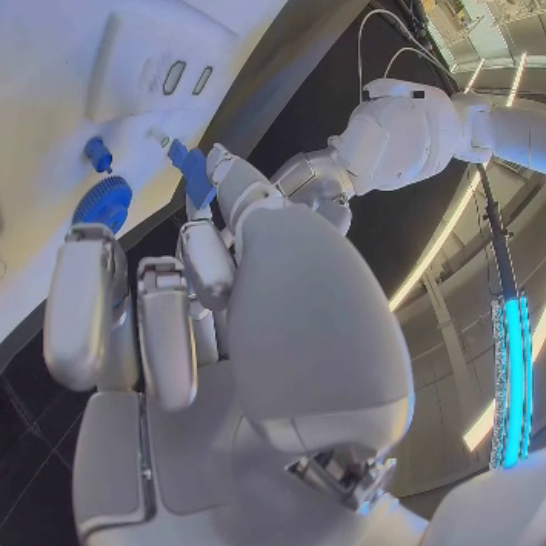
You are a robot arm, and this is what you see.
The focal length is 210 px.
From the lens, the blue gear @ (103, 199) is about twelve centimetres away.
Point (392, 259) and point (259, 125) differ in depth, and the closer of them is point (259, 125).
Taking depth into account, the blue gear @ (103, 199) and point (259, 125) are forty-five centimetres apart.
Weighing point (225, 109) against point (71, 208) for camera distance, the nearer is point (71, 208).
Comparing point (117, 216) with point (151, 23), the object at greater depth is point (117, 216).
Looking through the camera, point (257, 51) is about eighteen centimetres away.
